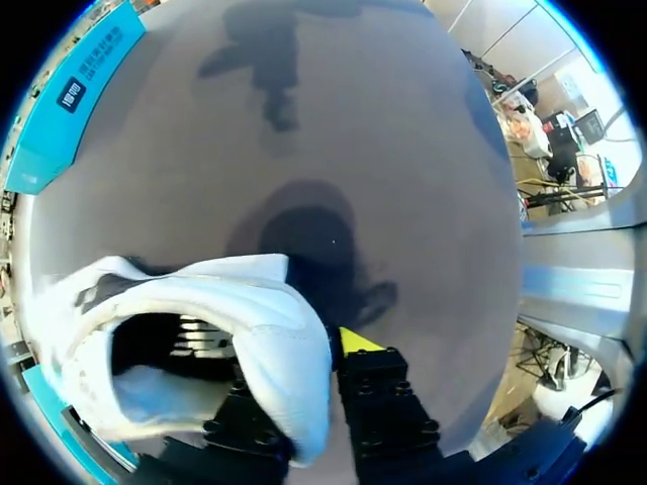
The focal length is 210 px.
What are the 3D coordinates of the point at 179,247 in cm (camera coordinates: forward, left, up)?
(14.9, 11.8, 0.0)

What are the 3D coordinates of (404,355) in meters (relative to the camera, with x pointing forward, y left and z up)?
(0.162, -0.073, -0.095)

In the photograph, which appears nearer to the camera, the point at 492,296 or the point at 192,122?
the point at 192,122

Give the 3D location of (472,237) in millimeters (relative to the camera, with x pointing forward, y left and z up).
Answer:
(171, -147, 9)

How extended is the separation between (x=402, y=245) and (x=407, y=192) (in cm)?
4.5

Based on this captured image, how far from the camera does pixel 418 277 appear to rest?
16.5cm

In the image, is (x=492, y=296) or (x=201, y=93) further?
(x=492, y=296)

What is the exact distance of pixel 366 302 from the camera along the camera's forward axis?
0.160 meters

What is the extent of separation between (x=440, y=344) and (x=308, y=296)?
134 mm

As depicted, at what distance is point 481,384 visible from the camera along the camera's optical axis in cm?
17.1

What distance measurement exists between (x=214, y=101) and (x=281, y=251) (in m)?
0.164

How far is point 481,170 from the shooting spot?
0.175 metres

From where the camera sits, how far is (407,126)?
0.168 m

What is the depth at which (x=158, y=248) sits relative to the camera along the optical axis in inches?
5.78

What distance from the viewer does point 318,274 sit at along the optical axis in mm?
158

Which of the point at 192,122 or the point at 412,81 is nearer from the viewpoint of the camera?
the point at 192,122

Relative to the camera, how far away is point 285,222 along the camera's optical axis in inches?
6.17

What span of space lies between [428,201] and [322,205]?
3.64 inches

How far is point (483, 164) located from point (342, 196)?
17.5 cm

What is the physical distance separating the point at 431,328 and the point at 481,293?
2.78 inches

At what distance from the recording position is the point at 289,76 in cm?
16.0
